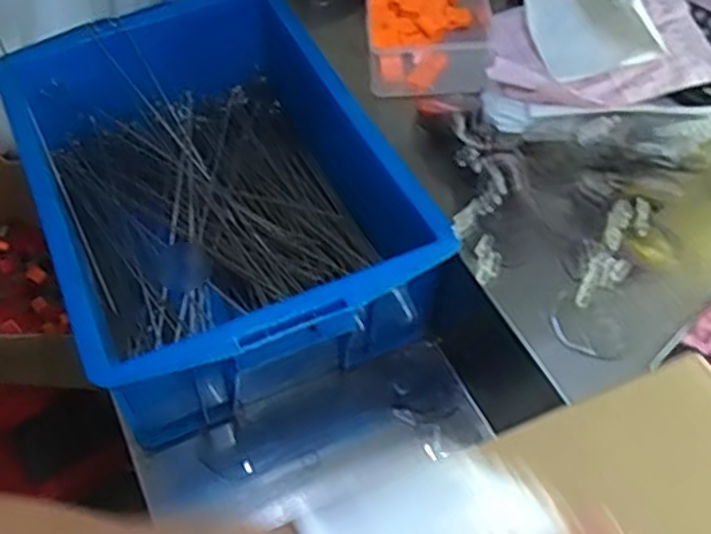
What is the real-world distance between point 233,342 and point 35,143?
0.38 meters

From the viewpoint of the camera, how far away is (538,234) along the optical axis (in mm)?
622

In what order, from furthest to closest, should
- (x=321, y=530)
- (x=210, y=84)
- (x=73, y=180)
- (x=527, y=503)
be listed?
(x=210, y=84) > (x=73, y=180) > (x=527, y=503) > (x=321, y=530)

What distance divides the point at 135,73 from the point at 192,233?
0.20 metres

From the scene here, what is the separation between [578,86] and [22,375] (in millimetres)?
772

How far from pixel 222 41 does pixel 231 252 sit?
0.886 feet

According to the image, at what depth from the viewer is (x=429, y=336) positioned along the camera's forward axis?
2.370 ft

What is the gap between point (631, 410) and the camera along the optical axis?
375 millimetres

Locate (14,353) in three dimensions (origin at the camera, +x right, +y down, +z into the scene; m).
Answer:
(-0.442, 0.112, 0.943)

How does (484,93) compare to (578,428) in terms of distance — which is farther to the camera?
(484,93)

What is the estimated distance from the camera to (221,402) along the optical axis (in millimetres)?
669

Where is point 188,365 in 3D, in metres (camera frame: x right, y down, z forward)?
(-0.120, 0.070, 0.537)

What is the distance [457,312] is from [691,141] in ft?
0.81

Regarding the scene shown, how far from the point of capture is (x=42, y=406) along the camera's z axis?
3.355ft

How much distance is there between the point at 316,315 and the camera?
56.7 centimetres

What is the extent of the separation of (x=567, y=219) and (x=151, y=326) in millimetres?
377

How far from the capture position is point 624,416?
1.226ft

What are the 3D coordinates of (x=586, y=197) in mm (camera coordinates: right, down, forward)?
(192, -59, 667)

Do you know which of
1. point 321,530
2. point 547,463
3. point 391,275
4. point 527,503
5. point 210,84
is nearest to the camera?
point 321,530

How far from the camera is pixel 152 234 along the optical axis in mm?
724

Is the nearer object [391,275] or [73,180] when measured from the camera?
[391,275]

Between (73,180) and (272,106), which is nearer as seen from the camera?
(73,180)

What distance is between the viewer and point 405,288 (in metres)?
0.72
